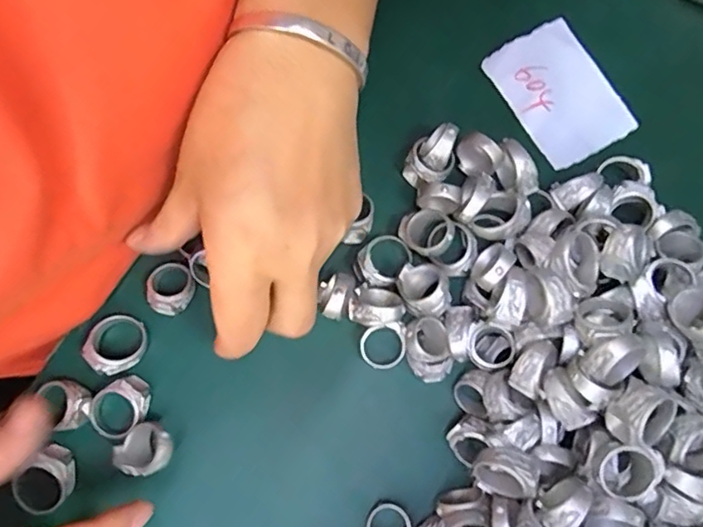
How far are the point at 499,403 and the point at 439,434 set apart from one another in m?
0.043

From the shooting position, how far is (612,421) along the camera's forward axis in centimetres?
23.7

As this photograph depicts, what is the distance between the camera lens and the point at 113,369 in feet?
0.891

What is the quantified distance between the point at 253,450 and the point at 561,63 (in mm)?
269

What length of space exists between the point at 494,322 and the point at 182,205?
0.491 feet

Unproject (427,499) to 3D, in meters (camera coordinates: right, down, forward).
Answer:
(0.038, 0.117, 0.278)

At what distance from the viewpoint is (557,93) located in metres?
0.312

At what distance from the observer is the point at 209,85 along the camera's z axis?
206 mm

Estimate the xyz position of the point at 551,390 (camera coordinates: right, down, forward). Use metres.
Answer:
(0.087, 0.055, 0.245)

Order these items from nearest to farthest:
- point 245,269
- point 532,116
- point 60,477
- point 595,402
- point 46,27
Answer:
1. point 46,27
2. point 245,269
3. point 595,402
4. point 60,477
5. point 532,116

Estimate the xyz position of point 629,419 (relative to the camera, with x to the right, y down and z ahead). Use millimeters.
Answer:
(113, 63, 228)

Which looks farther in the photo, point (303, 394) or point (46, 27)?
point (303, 394)

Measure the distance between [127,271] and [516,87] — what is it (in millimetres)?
231

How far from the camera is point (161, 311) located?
28.5cm

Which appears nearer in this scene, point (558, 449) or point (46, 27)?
point (46, 27)

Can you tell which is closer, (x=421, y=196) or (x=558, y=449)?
(x=558, y=449)

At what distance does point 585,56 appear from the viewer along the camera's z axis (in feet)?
1.044

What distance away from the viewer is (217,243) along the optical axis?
0.673 feet

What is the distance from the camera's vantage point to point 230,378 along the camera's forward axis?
288 mm

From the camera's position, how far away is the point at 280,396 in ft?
0.943

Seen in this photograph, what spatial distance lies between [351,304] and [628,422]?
132 mm

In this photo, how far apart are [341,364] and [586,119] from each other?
18.9 cm

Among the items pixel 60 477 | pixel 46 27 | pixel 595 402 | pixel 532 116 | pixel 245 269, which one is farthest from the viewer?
pixel 532 116
